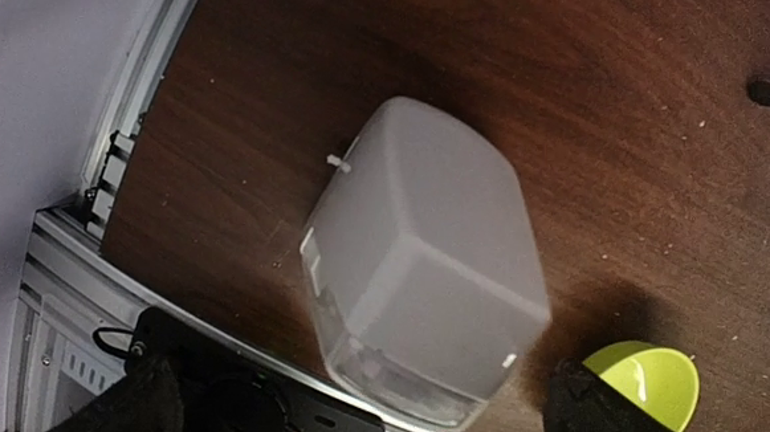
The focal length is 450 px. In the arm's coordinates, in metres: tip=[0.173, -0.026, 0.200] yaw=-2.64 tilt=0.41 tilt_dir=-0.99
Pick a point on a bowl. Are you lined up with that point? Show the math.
Bowl: at (656, 377)
Going straight down, the gripper lands at: (372, 237)
Error right in the image ~ 0.216 m
Error up in the image ~ -0.111 m
Image right, in the arm's axes = (cos(yaw), sin(yaw)) = (cos(-2.64), sin(-2.64)) = (-0.877, -0.481)
Image up, in the arm's axes = (-sin(yaw), cos(yaw)) = (0.481, -0.877)
Move = error right * image right + error up * image up = 0.216 * (-0.877, -0.481) + (-0.111) * (0.481, -0.877) = (-0.243, -0.007) m
New position = tip + move = (0.173, -0.026) + (-0.243, -0.007) = (-0.070, -0.033) m
Distance to move = sqrt((-0.243)**2 + (-0.007)**2) = 0.243 m
Lined up (within 0.02 m)? 0.243 >= 0.02, so no
